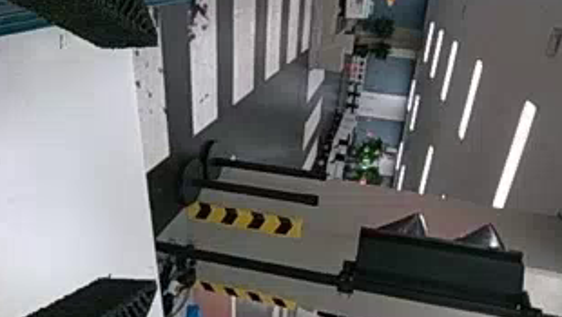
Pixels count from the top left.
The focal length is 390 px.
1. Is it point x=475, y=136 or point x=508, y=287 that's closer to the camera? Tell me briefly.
Point x=508, y=287, I think.
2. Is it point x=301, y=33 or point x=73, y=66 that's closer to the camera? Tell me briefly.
Point x=73, y=66, I think.
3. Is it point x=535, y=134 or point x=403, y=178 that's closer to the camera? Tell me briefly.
Point x=535, y=134, I think.
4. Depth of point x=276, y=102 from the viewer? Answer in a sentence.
Point x=276, y=102 sits about 4.78 m away.
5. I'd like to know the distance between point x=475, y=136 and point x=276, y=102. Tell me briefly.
Just about 2.91 m.
